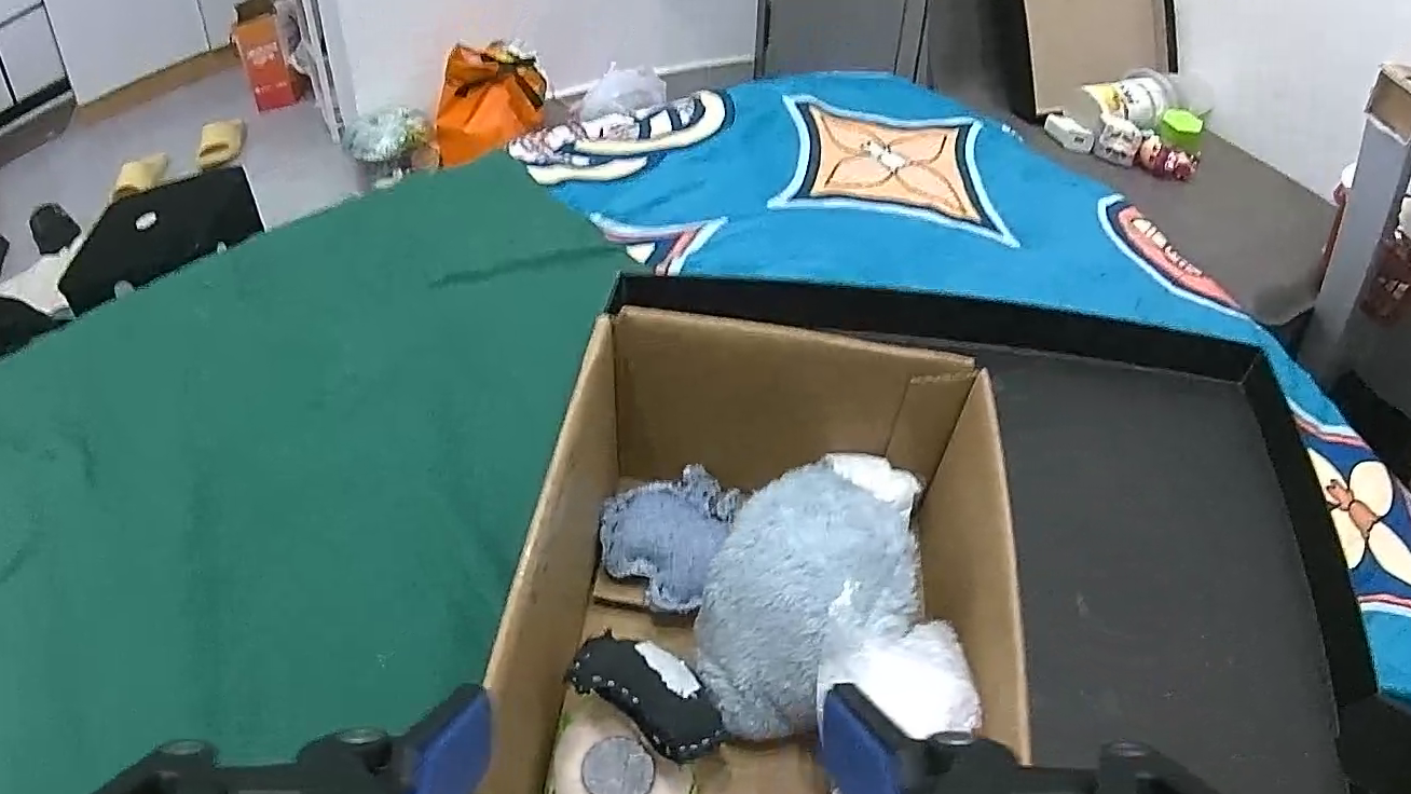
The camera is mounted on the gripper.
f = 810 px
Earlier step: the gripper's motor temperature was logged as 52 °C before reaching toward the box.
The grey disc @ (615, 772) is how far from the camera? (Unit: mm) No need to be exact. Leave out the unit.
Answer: 254
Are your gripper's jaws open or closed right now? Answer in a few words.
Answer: They are open
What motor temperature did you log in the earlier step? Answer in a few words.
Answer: 52 °C
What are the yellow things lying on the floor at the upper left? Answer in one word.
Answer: Slippers
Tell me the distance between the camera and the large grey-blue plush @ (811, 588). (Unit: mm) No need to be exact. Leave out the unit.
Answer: 252
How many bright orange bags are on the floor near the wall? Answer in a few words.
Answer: Just one
